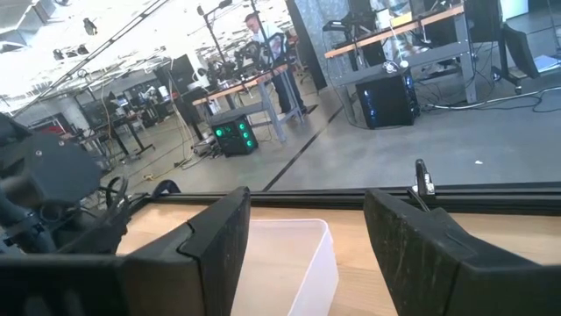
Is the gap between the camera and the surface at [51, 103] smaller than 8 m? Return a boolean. true
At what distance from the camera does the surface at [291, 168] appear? Somewhere near 2.87 m.
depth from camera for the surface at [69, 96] I'd estimate 4.25 m.
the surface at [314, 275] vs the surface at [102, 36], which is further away The surface at [102, 36] is deeper.
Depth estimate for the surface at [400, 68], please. Around 2.69 m.
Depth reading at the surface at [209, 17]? I'd estimate 4.04 m.
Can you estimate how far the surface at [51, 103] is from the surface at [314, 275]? Around 5.25 m, point to point.
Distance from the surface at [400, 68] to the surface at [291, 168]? I get 1.44 m.
